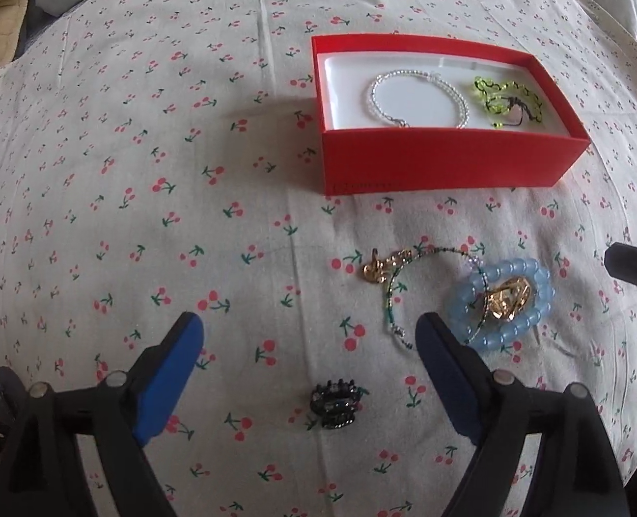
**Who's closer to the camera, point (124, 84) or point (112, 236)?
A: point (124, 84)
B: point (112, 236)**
B

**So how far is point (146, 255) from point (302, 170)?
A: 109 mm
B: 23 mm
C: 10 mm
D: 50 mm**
A

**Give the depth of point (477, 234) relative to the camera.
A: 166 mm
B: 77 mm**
A

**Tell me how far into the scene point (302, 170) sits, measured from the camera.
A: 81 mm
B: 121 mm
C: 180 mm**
C

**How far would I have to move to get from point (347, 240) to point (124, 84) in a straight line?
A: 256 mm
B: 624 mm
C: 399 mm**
A

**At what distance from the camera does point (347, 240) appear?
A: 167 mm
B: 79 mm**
A

